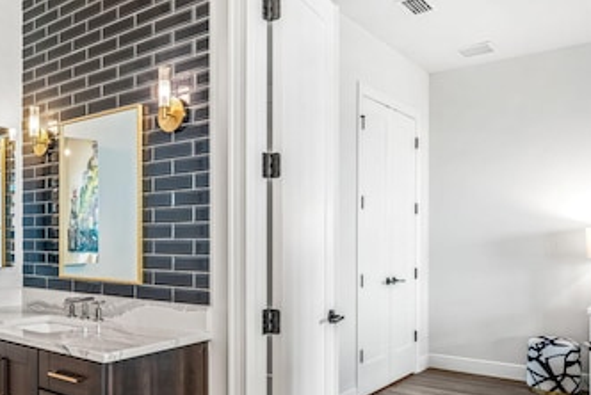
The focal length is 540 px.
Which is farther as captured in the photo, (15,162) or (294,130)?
(15,162)

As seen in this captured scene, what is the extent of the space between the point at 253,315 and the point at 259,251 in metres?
0.25

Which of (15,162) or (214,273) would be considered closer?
(214,273)

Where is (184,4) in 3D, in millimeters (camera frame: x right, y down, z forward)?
(-488, -825, 2371)

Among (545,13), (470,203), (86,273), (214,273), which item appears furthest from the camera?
(470,203)

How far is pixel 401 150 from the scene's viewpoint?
17.3ft

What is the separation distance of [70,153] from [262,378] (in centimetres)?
156

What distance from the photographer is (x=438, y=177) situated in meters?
5.84

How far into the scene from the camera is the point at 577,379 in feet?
16.1

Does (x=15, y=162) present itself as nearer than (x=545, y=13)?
Yes

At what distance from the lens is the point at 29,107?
9.87ft

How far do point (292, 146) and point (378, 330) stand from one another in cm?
281

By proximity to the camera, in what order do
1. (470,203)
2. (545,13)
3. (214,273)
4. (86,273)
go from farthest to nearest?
(470,203), (545,13), (86,273), (214,273)

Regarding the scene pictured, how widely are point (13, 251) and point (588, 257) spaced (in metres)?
4.63

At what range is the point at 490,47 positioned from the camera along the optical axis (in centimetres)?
525

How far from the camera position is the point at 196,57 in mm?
2317

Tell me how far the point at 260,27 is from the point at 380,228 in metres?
2.85

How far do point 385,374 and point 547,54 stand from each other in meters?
3.17

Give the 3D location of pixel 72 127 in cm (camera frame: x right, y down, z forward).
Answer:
(-119, -38, 276)

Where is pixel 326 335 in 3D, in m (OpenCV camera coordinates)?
(0.14, 0.66, 2.59)

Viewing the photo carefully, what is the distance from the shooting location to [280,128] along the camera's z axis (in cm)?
227

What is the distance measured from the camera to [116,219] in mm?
2532

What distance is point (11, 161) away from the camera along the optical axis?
9.61 feet
